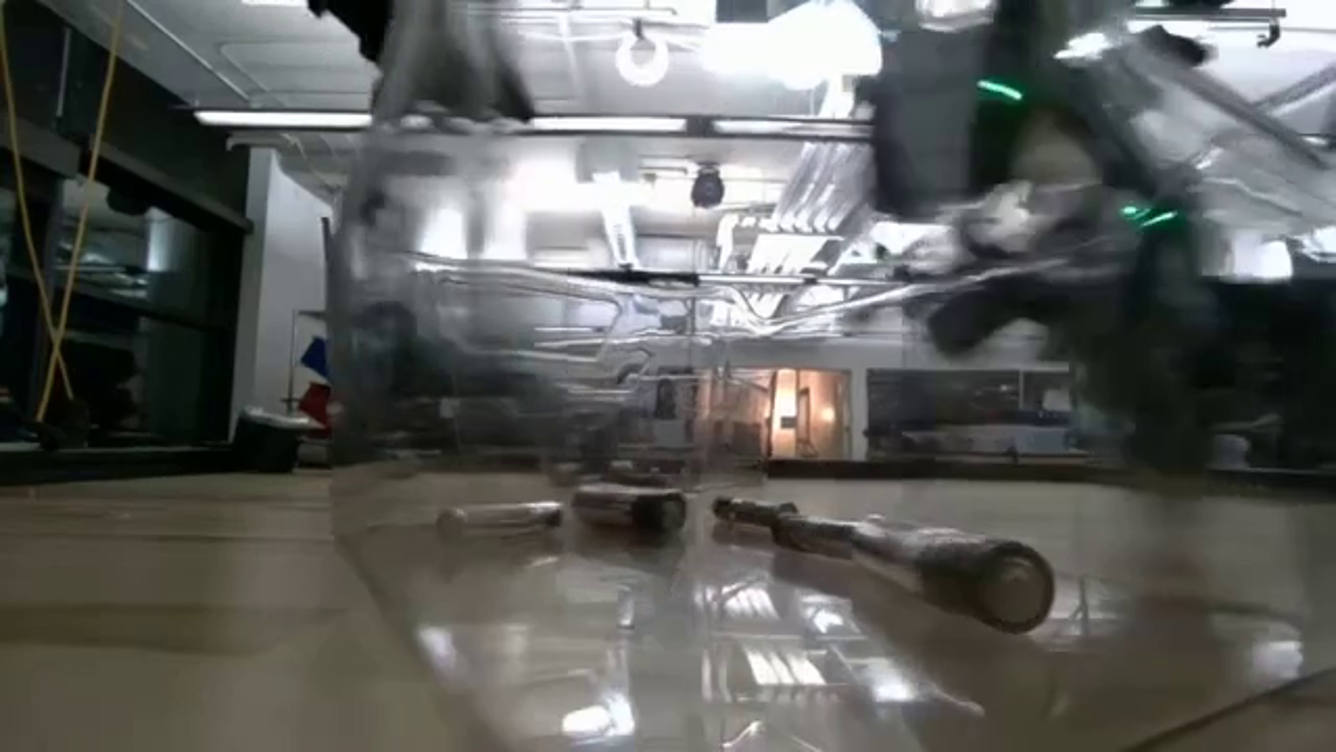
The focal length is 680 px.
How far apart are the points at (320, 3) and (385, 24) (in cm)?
4.0
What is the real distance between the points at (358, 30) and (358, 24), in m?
0.007
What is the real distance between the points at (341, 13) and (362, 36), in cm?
1.7
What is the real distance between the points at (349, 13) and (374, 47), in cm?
2.5
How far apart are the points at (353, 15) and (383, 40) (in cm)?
3.4
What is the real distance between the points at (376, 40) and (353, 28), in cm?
1.5
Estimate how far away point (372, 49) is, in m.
0.459
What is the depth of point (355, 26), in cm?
44.4
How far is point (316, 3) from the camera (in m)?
0.448
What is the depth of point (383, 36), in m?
0.468
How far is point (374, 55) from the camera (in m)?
0.468
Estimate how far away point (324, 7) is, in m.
0.447
